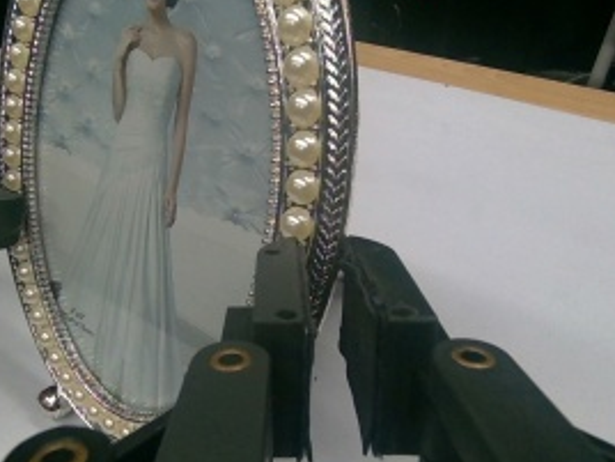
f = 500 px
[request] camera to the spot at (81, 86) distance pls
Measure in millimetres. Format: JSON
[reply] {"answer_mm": 149}
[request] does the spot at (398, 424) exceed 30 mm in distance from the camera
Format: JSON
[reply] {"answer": true}
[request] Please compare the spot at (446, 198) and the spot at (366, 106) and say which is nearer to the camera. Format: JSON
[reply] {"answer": "spot at (446, 198)"}
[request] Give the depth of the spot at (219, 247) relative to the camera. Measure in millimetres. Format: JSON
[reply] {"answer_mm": 125}
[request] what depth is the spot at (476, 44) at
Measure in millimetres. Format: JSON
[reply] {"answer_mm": 1637}
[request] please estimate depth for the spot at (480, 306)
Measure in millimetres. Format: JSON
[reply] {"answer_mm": 216}
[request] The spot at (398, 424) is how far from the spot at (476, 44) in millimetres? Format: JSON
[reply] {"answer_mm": 1756}
